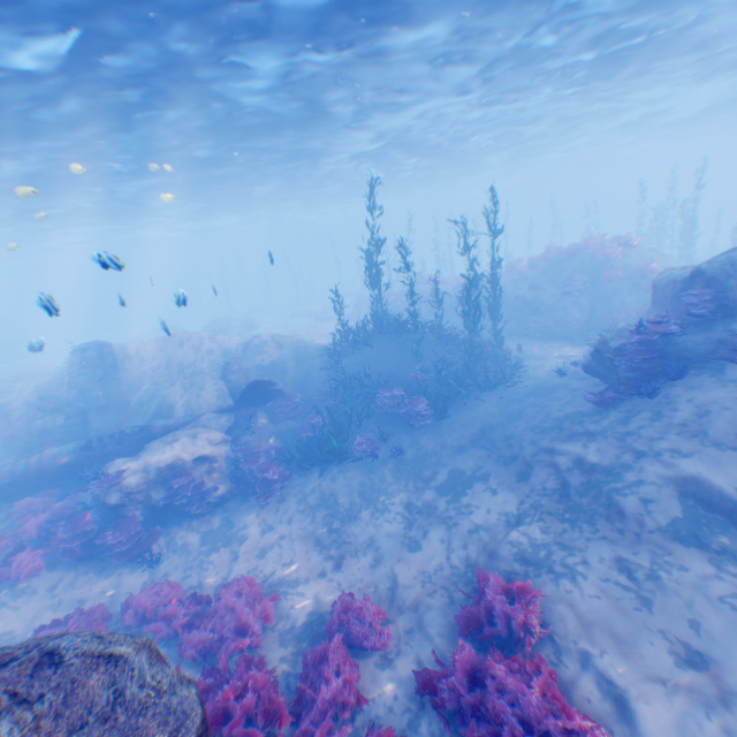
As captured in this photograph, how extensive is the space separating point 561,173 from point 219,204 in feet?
184

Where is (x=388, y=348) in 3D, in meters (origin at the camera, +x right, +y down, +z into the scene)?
(0.89, -0.89, 16.33)

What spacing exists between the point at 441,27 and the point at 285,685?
1846cm

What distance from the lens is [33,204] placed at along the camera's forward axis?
26062 mm

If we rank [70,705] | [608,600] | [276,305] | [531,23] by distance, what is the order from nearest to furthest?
[70,705] → [608,600] → [531,23] → [276,305]

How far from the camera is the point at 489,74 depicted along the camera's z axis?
1689 cm

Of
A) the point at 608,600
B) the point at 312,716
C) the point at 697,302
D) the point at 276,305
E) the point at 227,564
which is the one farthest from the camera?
the point at 276,305

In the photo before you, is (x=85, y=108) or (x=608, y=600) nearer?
(x=608, y=600)

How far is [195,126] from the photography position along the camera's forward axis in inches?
675

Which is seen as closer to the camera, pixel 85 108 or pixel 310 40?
pixel 310 40

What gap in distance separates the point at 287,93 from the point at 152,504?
1668 cm

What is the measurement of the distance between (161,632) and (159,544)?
4345 mm

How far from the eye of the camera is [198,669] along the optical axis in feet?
23.3

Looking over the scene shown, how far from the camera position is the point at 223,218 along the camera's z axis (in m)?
48.6

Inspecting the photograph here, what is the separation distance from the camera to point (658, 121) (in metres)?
33.5

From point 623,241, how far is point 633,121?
18.9 meters

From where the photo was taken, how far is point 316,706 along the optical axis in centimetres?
560

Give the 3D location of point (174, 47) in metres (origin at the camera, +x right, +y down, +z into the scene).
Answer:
(-5.84, -9.66, 11.09)

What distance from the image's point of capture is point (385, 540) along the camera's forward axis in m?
9.98

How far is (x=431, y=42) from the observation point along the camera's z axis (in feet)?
43.4

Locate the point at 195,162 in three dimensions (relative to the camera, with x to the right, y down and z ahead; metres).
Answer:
(-10.69, -12.68, 22.73)

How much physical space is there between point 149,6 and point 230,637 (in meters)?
15.0

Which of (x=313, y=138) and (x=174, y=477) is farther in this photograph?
(x=313, y=138)
